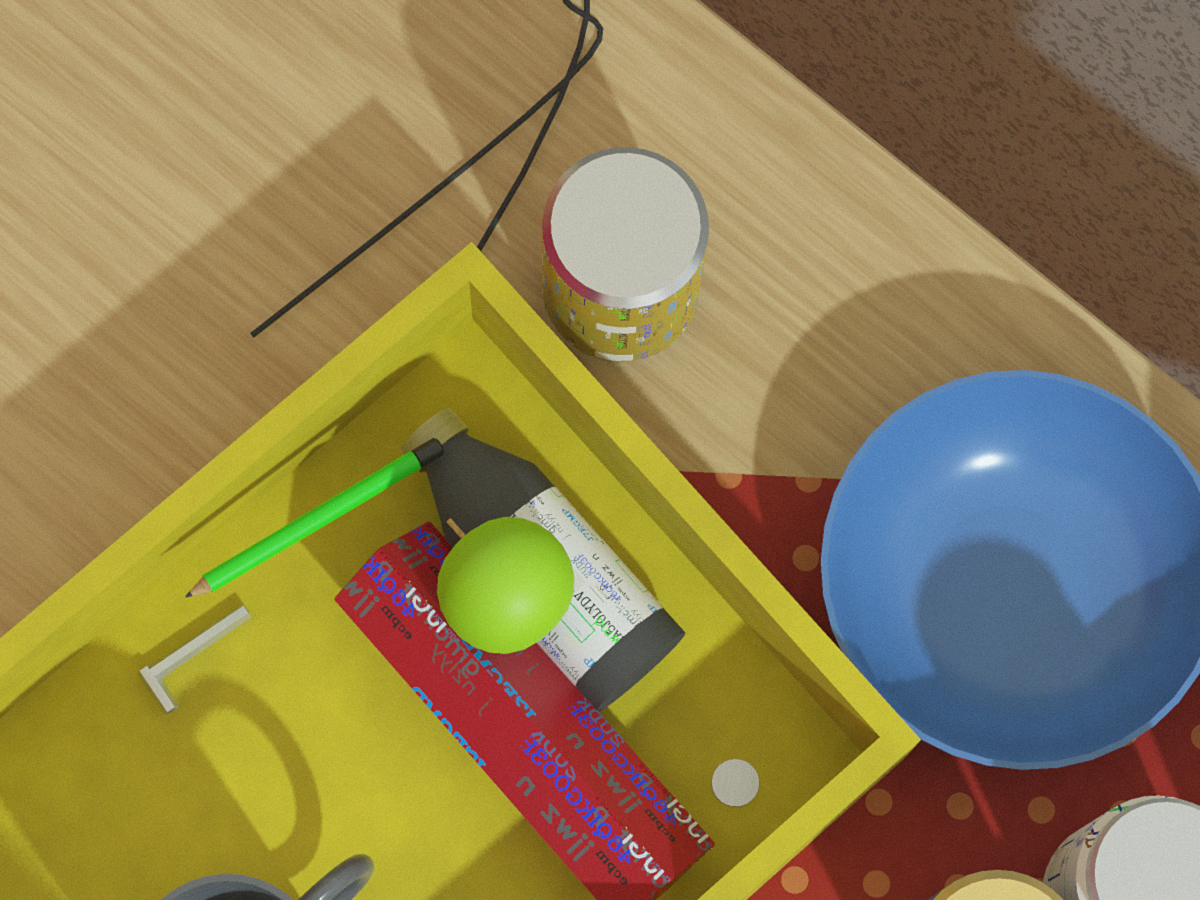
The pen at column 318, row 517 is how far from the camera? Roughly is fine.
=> roughly 1.5 metres
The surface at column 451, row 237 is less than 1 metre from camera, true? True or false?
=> false
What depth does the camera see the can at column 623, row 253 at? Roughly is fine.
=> roughly 1.5 metres
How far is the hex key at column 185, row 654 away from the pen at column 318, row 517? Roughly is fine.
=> roughly 0.1 metres
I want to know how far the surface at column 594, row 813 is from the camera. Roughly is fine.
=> roughly 1.5 metres
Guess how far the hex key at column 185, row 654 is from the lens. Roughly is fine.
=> roughly 1.5 metres
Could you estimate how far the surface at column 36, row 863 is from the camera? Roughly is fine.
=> roughly 1.5 metres
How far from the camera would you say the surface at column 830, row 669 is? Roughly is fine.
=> roughly 1.5 metres
